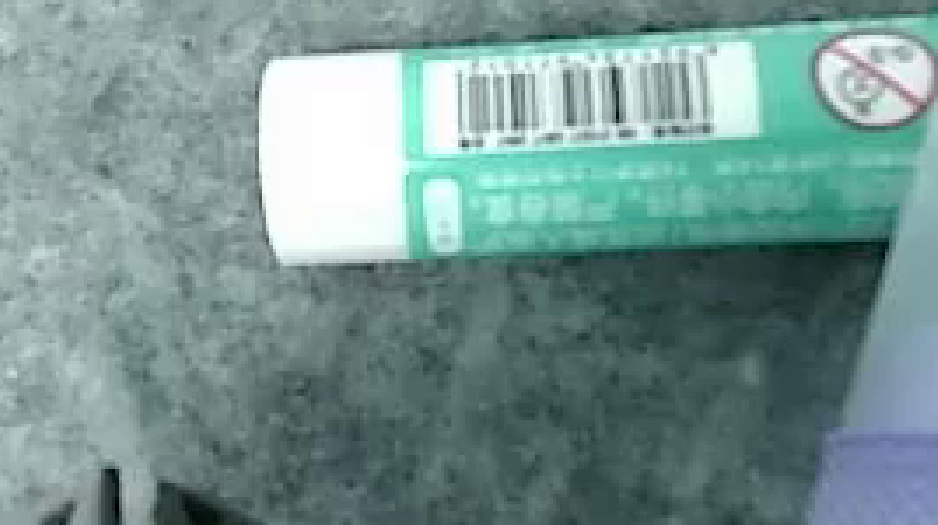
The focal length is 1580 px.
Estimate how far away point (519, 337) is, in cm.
15.1
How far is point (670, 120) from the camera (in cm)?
13.7
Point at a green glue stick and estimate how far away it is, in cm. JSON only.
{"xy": [764, 134], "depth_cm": 13.6}
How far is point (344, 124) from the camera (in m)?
0.143
